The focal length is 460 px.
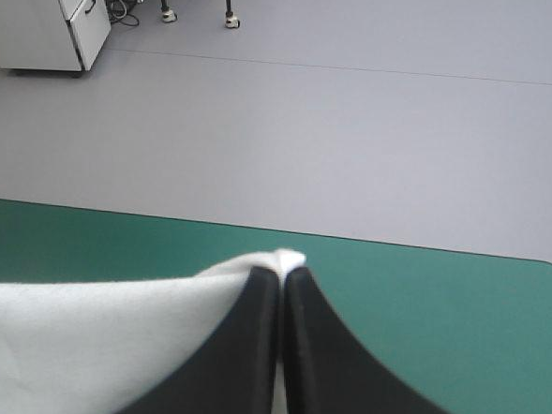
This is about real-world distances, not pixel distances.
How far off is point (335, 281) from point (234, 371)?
493mm

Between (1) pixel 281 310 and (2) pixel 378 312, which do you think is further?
(2) pixel 378 312

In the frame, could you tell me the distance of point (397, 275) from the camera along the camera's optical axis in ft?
1.847

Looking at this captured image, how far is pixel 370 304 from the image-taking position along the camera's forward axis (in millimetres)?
538

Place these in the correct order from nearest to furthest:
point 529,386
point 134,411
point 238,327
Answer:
point 134,411
point 238,327
point 529,386

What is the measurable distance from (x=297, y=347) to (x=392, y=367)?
1.461 ft

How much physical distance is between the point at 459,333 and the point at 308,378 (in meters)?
0.497

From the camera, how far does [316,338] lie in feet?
0.281

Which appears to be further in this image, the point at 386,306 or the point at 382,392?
the point at 386,306

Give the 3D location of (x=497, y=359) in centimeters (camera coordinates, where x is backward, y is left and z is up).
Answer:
(-49.8, -23.0, -15.8)

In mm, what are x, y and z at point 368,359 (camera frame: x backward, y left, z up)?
(-80, -15, -25)

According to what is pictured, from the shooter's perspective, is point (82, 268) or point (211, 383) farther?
point (82, 268)

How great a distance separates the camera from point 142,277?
1.818 ft

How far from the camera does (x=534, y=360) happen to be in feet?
1.630

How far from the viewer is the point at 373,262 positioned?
57.6cm

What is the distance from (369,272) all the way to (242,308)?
490 mm

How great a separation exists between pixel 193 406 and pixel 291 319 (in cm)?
3.5

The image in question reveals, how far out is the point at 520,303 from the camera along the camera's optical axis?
541 millimetres

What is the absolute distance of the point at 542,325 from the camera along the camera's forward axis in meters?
0.523

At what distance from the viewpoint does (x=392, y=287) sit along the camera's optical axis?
0.553m

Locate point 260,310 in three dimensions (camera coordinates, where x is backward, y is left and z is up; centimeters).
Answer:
(-9.5, 0.3, -2.1)

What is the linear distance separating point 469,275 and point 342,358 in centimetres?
53.6

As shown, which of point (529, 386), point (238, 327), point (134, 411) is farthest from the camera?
point (529, 386)
